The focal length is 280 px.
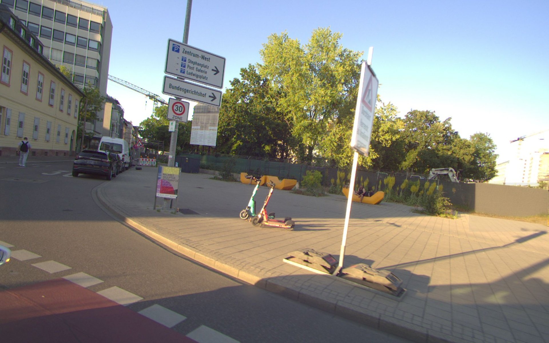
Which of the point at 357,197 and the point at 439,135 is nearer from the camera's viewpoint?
the point at 357,197

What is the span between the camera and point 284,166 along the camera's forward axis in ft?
102

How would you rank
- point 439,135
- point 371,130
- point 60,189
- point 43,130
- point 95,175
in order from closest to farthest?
point 371,130
point 60,189
point 95,175
point 43,130
point 439,135

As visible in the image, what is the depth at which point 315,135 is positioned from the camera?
40.8m

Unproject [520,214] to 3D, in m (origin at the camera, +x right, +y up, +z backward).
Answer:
(16.78, -2.33, -19.31)

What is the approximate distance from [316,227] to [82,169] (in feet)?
40.4

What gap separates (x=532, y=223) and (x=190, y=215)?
2256 cm

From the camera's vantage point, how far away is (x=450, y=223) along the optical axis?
47.7 feet

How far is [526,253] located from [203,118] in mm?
37215

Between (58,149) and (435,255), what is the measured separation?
4141cm

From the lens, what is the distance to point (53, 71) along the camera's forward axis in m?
29.4

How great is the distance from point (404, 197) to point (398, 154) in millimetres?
38934

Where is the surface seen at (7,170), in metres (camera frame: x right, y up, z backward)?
(-12.48, 0.37, -13.14)

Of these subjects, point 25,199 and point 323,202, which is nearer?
point 25,199

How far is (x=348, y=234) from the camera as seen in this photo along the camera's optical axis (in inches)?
324

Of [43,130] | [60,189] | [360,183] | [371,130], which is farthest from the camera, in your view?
[43,130]

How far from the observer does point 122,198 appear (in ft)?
30.2

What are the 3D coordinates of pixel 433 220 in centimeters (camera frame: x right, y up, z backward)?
(835, -210, -1491)

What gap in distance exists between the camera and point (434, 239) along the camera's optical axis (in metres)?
9.53

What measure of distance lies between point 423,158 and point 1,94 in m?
82.2

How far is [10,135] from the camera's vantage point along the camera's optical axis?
22.6 meters

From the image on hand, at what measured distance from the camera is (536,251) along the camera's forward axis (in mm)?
9885

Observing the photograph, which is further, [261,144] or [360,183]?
[261,144]
